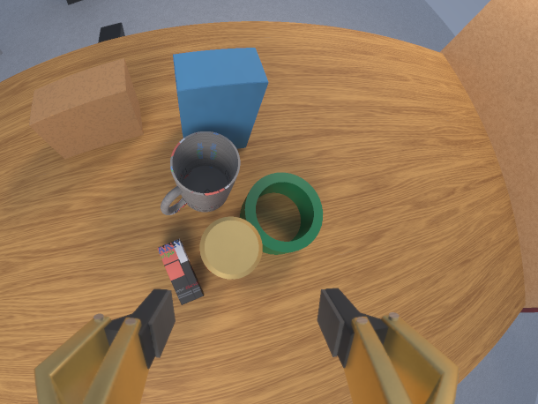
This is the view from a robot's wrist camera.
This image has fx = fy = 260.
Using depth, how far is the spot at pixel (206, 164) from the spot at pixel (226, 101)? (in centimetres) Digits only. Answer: 11.6
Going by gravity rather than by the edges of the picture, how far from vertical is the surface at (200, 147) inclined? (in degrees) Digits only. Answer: 2
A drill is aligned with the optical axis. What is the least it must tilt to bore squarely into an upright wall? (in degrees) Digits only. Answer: 70
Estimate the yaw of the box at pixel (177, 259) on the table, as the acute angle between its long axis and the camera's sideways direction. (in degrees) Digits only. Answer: 64
